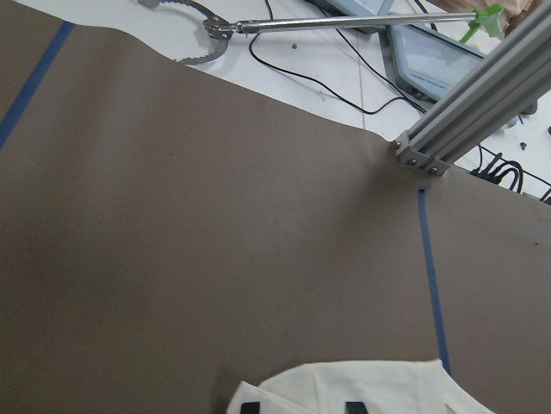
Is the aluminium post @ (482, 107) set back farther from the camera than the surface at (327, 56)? nope
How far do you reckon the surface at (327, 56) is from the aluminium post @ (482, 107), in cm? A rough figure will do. 37 cm
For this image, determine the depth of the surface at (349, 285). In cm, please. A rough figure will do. 37 cm
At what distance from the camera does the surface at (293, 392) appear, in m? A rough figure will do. 0.29 m
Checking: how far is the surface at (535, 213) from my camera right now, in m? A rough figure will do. 0.57 m
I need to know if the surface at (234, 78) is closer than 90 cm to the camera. yep
